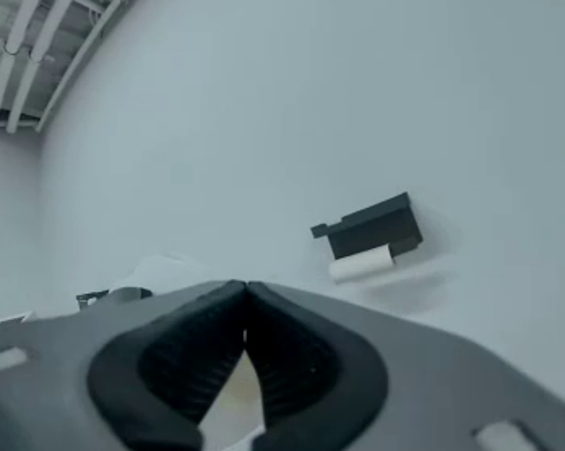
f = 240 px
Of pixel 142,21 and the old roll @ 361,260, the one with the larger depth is pixel 142,21.
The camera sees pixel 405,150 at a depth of 47.9 cm.
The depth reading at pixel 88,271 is 111.6 cm.
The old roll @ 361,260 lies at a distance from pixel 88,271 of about 136.8 cm.
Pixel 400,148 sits 48.3 cm from the camera.
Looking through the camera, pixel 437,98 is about 43.5 cm away.
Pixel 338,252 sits 54.9 cm from the camera.
